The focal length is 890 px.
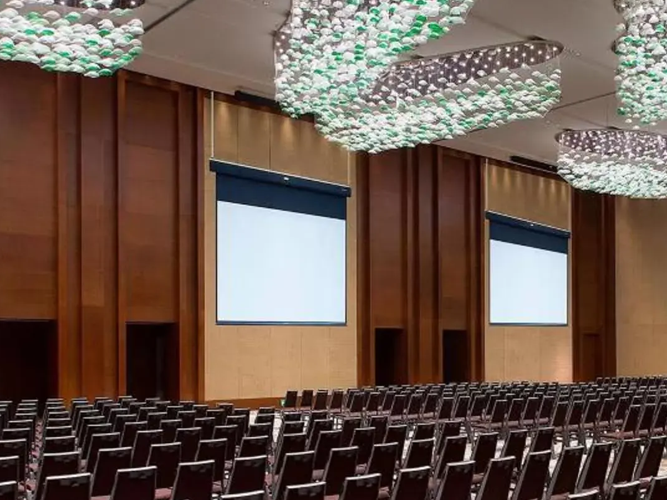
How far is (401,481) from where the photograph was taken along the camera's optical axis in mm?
4987

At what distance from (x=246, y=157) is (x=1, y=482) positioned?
46.2 feet

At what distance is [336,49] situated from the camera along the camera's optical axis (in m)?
10.7

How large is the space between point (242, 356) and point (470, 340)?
22.1 ft

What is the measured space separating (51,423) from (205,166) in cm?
926

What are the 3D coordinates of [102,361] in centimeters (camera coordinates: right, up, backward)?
(-413, -213, -1725)

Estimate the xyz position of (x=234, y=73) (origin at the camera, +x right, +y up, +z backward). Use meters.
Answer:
(-1.71, 3.23, -17.75)

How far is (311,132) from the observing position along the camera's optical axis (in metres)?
20.4

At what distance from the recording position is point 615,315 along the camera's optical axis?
1053 inches

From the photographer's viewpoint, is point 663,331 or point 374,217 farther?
point 663,331

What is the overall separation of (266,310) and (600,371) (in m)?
12.5

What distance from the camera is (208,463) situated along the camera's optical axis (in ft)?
18.9

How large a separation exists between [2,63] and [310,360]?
7.98m

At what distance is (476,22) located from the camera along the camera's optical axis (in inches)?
570

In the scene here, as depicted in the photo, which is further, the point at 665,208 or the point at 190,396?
the point at 665,208

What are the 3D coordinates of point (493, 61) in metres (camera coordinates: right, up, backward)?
(2.56, 2.92, -14.06)

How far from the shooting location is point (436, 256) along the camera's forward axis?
882 inches

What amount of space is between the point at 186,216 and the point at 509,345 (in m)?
10.0

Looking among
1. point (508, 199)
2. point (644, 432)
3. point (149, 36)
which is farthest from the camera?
point (508, 199)

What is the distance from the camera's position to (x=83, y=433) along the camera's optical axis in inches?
356

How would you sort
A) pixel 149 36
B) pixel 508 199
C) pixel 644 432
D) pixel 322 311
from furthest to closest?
pixel 508 199
pixel 322 311
pixel 149 36
pixel 644 432

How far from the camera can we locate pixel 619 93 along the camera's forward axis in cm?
1304
